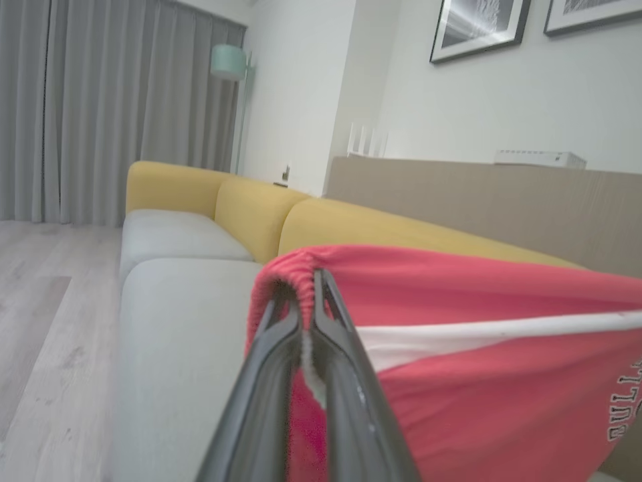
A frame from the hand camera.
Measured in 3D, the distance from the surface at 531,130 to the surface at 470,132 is 0.8 feet.
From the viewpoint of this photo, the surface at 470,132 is 4.5 feet away.
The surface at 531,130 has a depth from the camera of 3.8 feet.
